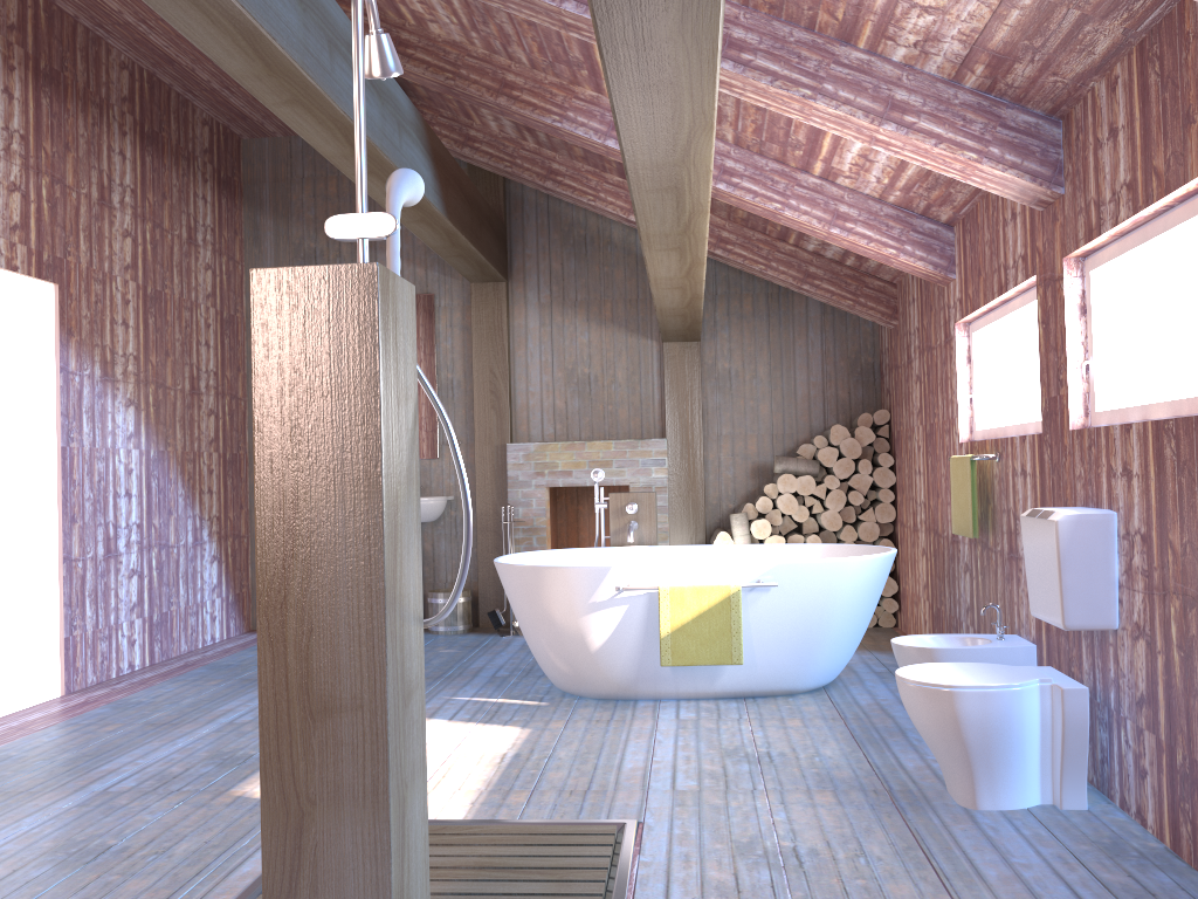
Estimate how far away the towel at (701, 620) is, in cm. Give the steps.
Endpoints: (659, 625), (741, 625)
True span ≈ 36.6 cm
Span in pixels = 741 - 659 = 82 px
Focal length ≈ 1040 px
Distance = focal length × true span / span in pixels = 1040 × 36.6 / 82 = 464.2 cm
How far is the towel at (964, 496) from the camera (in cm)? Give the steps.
Endpoints: (962, 455), (965, 536)
True span ≈ 36.5 cm
Span in pixels = √((965 - 962)² + (536 - 455)²) = 81 px
Distance = focal length × true span / span in pixels = 1040 × 36.5 / 81 = 468.6 cm
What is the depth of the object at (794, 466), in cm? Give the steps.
Endpoints: (774, 465), (821, 468)
True span ≈ 31.5 cm
Span in pixels = √((821 - 774)² + (468 - 465)²) = 47 px
Distance = focal length × true span / span in pixels = 1040 × 31.5 / 47 = 697.0 cm
